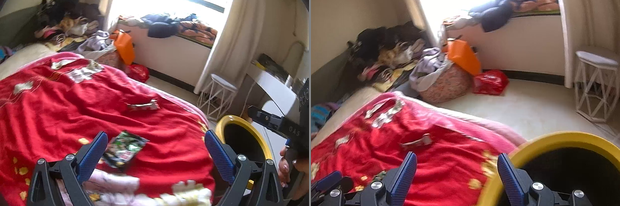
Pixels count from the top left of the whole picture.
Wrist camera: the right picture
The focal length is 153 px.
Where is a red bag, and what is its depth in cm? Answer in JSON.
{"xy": [489, 81], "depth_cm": 140.8}
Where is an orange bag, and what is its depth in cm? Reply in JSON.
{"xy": [462, 55], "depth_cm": 140.3}
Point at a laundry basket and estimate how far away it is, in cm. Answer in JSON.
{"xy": [446, 83], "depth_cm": 145.8}
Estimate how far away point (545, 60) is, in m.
1.141
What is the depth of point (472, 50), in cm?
146.4
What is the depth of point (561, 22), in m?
0.805
